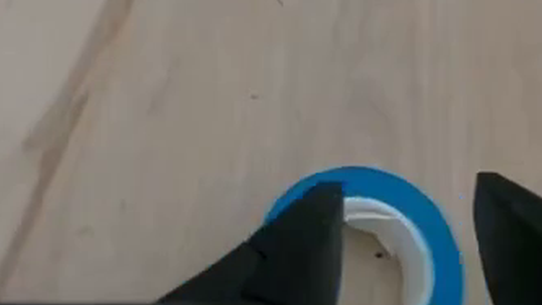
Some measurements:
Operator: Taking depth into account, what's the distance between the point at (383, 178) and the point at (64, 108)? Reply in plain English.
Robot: Straight-line distance, the point at (383, 178) to the point at (64, 108): 11.6 centimeters.
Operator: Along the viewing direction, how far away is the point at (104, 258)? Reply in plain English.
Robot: Seen from the camera, the point at (104, 258) lies at a depth of 17.8 centimeters.
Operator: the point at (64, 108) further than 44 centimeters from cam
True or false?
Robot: false
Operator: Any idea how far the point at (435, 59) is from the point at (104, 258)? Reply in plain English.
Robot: distance from the point at (435, 59) to the point at (104, 258) is roughly 14.4 centimeters
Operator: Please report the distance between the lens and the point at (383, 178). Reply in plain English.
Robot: The distance between the lens and the point at (383, 178) is 17.6 centimeters.
